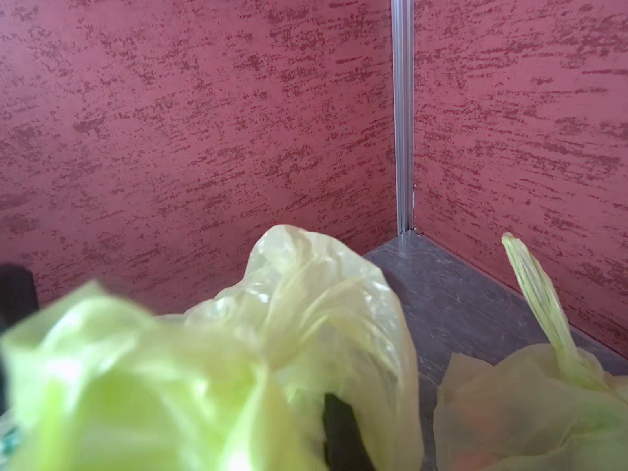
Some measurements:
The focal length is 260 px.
[request] What's the move from fingertips to the tied yellow bag at (537, 413), per gripper axis (centimeters)?
[reply] 19.9 right / 15.8 down / 8.5 forward
